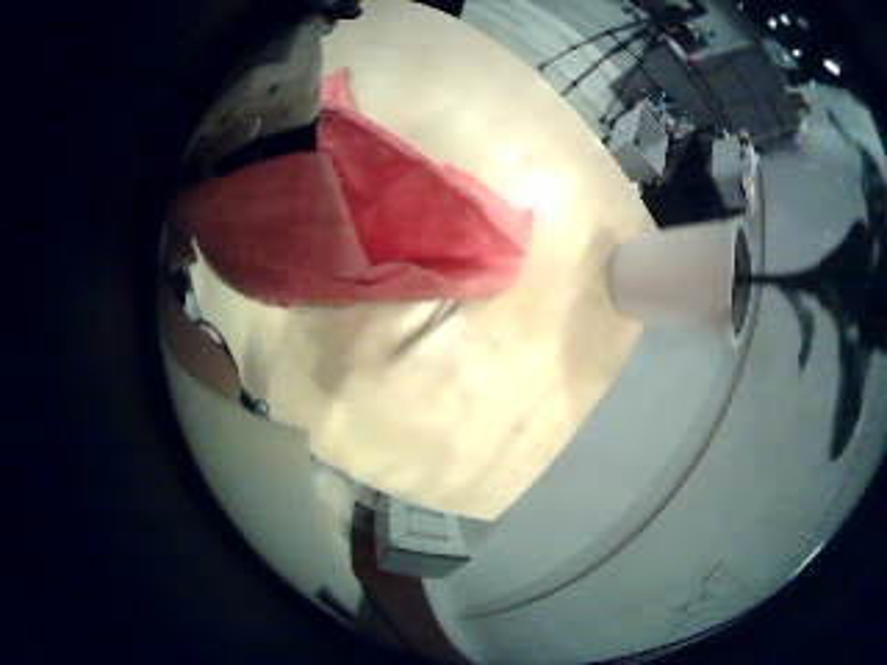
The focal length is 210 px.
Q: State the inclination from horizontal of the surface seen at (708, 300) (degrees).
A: 89 degrees
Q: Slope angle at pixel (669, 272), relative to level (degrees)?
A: 88 degrees
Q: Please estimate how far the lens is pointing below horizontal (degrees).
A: 75 degrees
